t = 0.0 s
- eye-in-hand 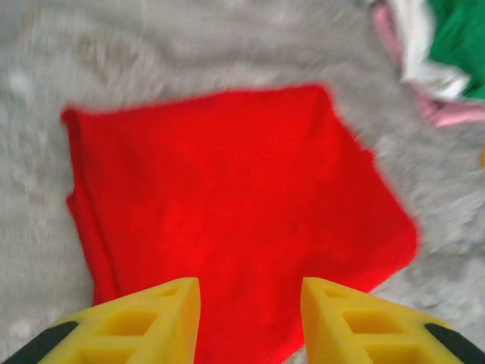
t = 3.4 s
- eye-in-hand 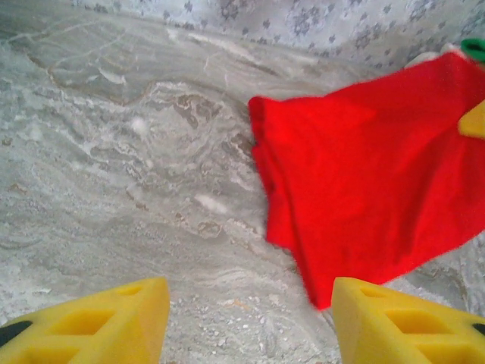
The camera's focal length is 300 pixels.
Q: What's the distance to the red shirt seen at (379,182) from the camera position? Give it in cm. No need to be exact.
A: ~30 centimeters
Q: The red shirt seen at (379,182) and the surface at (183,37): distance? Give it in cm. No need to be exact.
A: ~30 centimeters
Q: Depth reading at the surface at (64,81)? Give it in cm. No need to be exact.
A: ~30 centimeters
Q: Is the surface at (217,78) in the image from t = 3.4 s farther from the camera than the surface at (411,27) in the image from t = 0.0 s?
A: no
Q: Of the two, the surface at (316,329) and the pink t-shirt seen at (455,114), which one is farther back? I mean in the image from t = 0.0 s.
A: the pink t-shirt seen at (455,114)
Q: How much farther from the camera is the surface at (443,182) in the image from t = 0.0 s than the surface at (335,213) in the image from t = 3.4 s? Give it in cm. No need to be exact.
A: 13 centimeters
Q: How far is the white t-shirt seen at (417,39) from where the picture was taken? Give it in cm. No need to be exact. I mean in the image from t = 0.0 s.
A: ~43 centimeters
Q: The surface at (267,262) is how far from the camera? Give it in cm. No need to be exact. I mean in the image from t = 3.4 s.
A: ~27 centimeters
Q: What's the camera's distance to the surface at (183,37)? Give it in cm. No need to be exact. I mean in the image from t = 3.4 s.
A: ~39 centimeters
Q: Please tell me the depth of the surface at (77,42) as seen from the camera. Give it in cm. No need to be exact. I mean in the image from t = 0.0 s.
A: ~25 centimeters
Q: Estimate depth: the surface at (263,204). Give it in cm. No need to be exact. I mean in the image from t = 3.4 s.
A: ~30 centimeters
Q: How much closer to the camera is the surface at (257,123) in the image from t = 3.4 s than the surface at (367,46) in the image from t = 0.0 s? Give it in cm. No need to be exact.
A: 11 centimeters
